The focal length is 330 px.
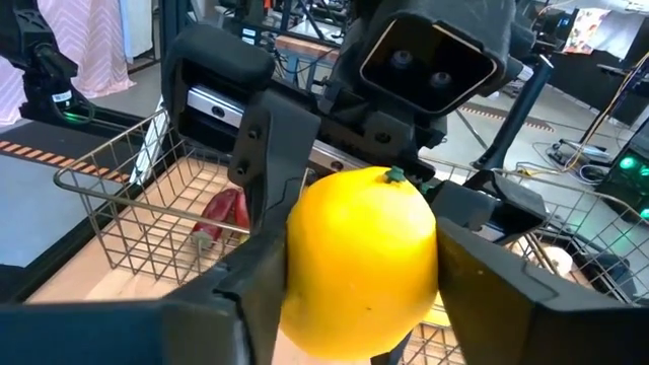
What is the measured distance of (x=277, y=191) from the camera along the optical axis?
127mm

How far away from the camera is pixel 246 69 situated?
13.4cm

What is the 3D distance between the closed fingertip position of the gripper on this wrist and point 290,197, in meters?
0.032

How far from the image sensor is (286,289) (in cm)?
9.6

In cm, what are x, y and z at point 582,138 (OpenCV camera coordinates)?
(291.4, -48.4, 368.5)

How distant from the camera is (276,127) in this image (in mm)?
127

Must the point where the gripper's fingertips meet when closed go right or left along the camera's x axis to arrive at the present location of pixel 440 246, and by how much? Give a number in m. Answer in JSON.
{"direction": "right", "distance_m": 0.022}

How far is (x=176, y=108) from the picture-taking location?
0.148 m

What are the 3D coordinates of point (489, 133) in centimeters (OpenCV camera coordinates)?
(181.6, -52.9, 361.7)

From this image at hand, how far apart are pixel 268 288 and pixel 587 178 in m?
3.992

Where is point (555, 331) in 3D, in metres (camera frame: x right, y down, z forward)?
(0.037, 0.024, 0.053)

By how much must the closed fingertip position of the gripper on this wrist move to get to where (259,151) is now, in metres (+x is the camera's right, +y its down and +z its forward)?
(-0.037, -0.031, 0.026)

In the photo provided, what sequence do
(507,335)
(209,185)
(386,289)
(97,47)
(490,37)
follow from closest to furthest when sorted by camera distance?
1. (507,335)
2. (386,289)
3. (490,37)
4. (209,185)
5. (97,47)

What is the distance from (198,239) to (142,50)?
3364mm

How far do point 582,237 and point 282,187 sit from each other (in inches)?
26.03

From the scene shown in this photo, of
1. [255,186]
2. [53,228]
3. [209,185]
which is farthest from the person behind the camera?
[209,185]

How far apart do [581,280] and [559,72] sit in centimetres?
508.6

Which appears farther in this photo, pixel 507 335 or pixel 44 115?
pixel 44 115

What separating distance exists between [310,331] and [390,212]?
0.041 m

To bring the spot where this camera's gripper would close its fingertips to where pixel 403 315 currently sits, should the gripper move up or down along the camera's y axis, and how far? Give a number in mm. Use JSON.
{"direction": "down", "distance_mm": 19}

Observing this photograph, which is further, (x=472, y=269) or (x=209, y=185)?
(x=209, y=185)

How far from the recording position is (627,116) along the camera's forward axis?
11.268ft

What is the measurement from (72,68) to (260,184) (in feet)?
2.007

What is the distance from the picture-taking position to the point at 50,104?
0.555 m

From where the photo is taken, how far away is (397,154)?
0.496ft

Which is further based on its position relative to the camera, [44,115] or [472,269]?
[44,115]

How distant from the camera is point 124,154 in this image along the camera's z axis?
1.750ft
